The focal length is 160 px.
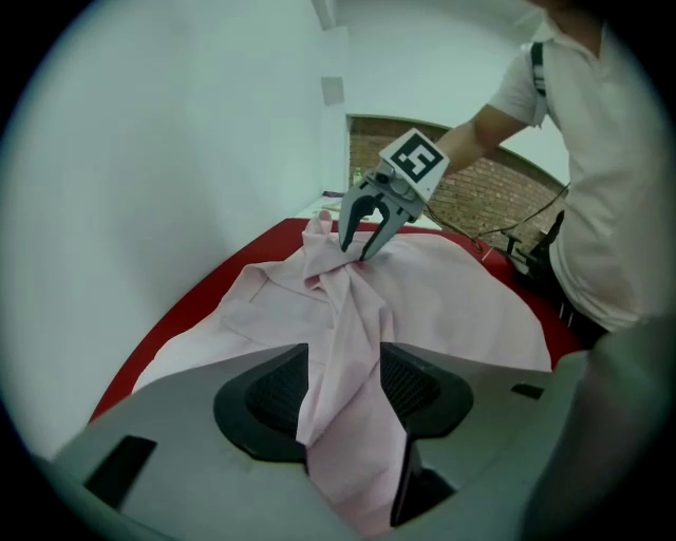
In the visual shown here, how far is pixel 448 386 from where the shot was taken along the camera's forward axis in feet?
0.14

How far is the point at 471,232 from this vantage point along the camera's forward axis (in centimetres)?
145.4

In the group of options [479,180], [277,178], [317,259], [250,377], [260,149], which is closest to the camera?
[250,377]

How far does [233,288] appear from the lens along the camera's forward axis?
236 mm

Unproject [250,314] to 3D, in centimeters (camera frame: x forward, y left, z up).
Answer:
(20.9, 13.1, -6.7)

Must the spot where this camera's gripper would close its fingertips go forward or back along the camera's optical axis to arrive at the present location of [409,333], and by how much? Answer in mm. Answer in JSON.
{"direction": "forward", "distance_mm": 71}

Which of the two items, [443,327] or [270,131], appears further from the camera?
[270,131]

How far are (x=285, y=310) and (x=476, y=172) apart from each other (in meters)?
1.94

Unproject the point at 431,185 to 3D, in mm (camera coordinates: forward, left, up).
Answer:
(174, -113, 104)

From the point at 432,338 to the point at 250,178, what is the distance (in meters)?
0.55

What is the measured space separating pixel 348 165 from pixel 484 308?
4.636 ft

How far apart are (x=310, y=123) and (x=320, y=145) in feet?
0.82

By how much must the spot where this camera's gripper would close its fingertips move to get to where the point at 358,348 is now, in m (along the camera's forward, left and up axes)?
(0.054, -0.011, -0.035)

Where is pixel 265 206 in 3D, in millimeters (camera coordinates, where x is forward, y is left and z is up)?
(485, 251, 203)

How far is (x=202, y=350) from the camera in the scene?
13.2 cm

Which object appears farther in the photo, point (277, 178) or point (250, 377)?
point (277, 178)

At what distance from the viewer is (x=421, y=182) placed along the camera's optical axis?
177 millimetres

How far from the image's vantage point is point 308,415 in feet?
0.35

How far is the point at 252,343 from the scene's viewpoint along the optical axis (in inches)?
6.62

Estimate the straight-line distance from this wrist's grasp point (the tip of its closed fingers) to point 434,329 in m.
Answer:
0.14

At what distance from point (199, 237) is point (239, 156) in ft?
0.77

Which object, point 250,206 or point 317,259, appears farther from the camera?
point 250,206

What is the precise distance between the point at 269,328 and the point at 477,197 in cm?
199.1

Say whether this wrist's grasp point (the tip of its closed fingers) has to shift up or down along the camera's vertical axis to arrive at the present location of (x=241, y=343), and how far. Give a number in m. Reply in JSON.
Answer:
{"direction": "down", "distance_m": 0.039}

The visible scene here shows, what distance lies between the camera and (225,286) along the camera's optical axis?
260 mm

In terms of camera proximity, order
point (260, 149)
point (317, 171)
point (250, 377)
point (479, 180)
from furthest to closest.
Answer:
point (479, 180)
point (317, 171)
point (260, 149)
point (250, 377)

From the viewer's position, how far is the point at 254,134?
351 mm
